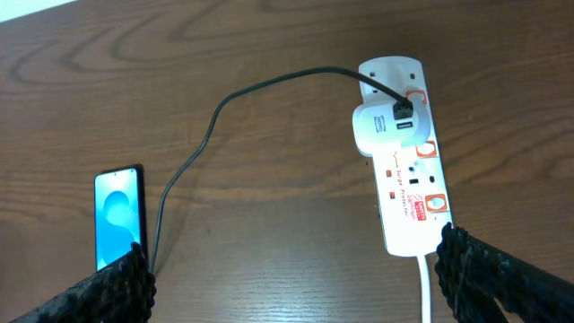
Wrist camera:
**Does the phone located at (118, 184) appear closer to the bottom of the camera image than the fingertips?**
No.

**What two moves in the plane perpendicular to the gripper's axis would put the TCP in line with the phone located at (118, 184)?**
8.9 inches to the left; 4.8 inches down.

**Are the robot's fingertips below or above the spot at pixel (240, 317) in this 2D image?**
Above.

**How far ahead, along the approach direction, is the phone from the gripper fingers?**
10.6 inches.

